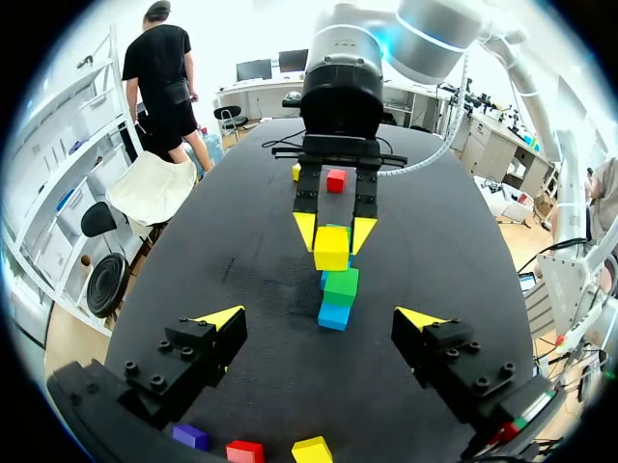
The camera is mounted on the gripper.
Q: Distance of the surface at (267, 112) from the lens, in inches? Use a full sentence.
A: The range from the camera to the surface at (267, 112) is 110.9 in.
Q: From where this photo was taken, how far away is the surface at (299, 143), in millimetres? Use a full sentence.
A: Along the camera's viewing axis, the surface at (299, 143) is 514 mm out.
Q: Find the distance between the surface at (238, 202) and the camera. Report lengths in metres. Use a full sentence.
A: The camera sees the surface at (238, 202) at a depth of 0.359 m.
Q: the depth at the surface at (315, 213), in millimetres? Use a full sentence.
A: Looking through the camera, the surface at (315, 213) is about 189 mm away.
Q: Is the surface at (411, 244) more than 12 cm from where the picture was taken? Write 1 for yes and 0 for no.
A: 1
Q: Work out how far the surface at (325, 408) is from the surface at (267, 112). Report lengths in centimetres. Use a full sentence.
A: Between the surface at (325, 408) and the surface at (267, 112), the distance is 355.7 cm.
